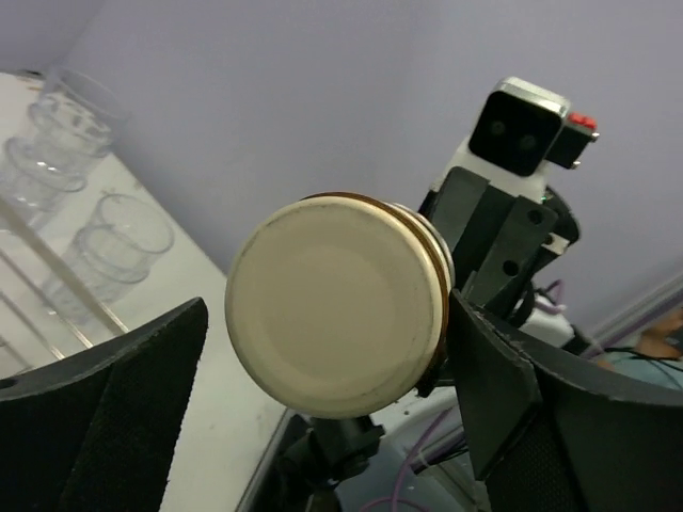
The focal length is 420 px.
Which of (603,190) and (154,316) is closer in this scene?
(154,316)

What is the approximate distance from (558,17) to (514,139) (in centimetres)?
58.0

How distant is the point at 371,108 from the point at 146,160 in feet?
1.461

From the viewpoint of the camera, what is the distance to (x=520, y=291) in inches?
8.43

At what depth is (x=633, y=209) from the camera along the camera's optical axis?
2.276 feet

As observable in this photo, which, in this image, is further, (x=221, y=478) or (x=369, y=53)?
(x=369, y=53)

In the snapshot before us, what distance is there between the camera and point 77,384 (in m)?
0.078

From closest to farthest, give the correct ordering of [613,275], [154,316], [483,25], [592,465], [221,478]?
1. [592,465]
2. [221,478]
3. [154,316]
4. [483,25]
5. [613,275]

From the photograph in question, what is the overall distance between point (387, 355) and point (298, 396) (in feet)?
0.097

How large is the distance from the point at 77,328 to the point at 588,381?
516 mm

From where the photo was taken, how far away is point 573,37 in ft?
2.146

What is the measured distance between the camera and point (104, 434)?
0.283ft

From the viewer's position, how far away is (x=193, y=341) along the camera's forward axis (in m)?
0.134

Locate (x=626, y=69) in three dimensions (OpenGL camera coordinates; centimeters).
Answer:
(44.1, 30.0, -65.0)

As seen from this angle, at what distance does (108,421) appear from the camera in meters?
0.088

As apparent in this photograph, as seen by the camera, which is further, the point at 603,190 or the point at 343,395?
the point at 603,190

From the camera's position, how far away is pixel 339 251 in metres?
0.119

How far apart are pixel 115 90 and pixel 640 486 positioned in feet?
3.079

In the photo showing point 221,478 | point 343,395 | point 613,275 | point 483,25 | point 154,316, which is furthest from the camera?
point 613,275

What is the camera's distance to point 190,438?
48.3 centimetres

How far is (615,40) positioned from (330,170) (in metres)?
0.500

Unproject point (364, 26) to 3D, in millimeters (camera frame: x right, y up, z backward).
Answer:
(28, 394, -698)

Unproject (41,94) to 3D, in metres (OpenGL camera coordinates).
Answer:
(-0.320, 0.172, -0.429)
